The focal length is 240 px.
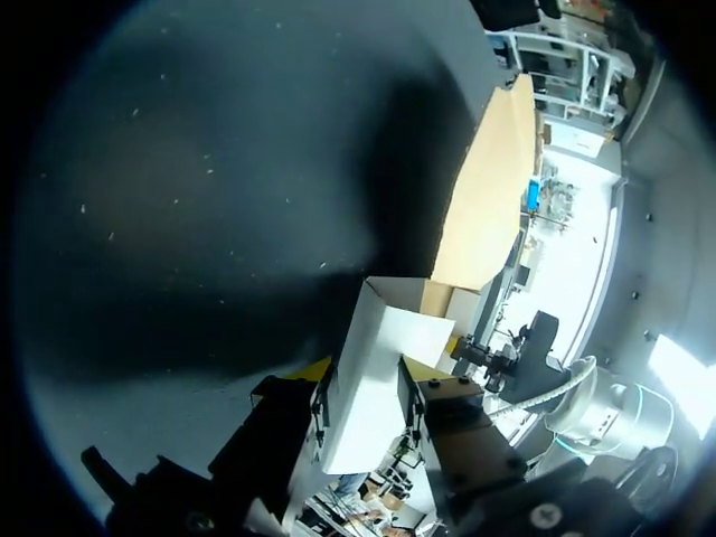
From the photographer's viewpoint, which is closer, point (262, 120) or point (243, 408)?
point (262, 120)

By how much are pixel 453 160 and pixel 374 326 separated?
0.551 feet

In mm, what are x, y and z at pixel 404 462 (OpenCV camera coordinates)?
(905, 4642, 4470)

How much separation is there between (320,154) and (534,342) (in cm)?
28.2

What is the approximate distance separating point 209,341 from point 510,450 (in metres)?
0.112

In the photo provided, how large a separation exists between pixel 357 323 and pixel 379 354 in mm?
24

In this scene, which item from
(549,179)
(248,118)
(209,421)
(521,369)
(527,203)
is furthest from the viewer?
(549,179)

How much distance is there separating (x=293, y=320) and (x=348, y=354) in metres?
0.043

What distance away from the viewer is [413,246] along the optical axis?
0.174m

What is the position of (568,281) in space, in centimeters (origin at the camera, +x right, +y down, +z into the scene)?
(383.2, 9.4, 328.5)

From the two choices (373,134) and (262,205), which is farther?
(373,134)

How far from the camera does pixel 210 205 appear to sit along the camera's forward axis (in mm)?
63

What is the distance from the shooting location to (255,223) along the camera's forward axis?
7.9 cm

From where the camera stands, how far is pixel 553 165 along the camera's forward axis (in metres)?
3.118

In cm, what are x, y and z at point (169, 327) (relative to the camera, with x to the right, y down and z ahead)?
(-7.1, 1.8, 6.0)

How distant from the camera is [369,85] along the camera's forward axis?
91mm

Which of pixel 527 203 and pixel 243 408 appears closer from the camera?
pixel 243 408

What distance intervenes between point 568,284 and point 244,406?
5.037 m

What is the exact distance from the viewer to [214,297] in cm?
7.3

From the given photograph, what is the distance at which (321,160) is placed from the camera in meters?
0.091

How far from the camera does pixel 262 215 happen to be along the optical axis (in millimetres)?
80

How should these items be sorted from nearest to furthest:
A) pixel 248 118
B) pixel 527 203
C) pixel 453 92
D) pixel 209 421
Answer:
pixel 248 118 < pixel 209 421 < pixel 453 92 < pixel 527 203

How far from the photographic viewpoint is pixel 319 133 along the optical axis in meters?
0.084
